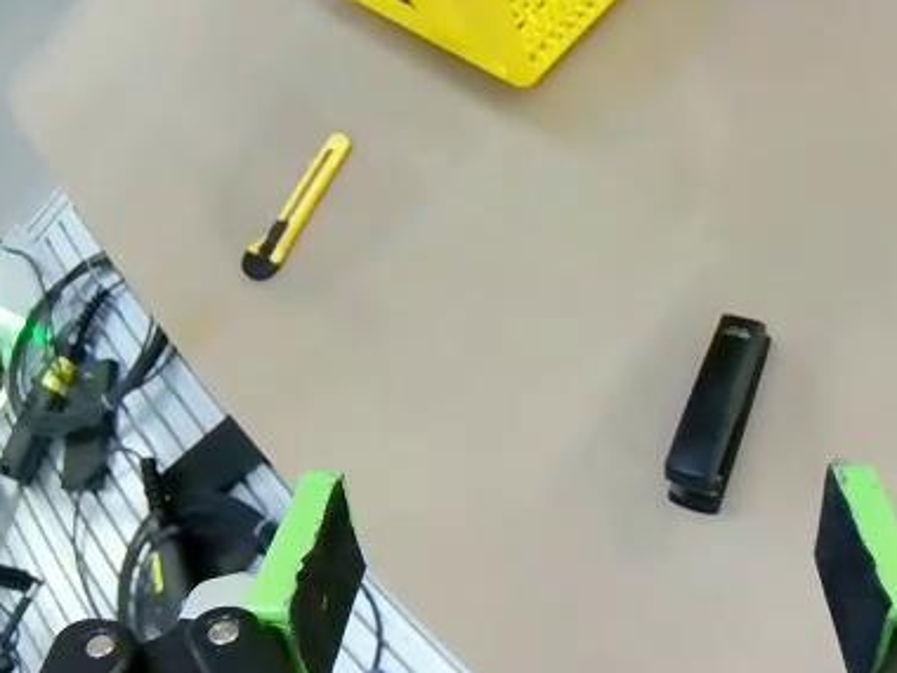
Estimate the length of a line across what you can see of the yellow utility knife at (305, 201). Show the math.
Real size ≈ 14.4 cm
Endpoints: (249, 278), (350, 141)
Apparent size = √((350 - 249)² + (278 - 141)²) = 170 px
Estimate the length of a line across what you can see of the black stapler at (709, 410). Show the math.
Real size ≈ 3.8 cm
Endpoints: (687, 403), (747, 423)
Apparent size = √((747 - 687)² + (423 - 403)²) = 63 px
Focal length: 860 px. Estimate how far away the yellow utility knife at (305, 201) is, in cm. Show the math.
Depth = focal length · real size / apparent size = 860 · 14.4 / 170 = 72.8 cm
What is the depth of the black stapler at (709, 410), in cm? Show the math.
Depth = focal length · real size / apparent size = 860 · 3.8 / 63 = 51.9 cm
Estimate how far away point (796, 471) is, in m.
0.497
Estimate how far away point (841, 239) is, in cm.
56.4
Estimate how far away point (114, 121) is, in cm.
84.0
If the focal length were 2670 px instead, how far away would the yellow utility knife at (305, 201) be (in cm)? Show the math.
Depth = focal length · real size / apparent size = 2670 · 14.4 / 170 = 226.2 cm
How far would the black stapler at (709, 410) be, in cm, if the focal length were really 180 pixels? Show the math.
Depth = focal length · real size / apparent size = 180 · 3.8 / 63 = 10.9 cm
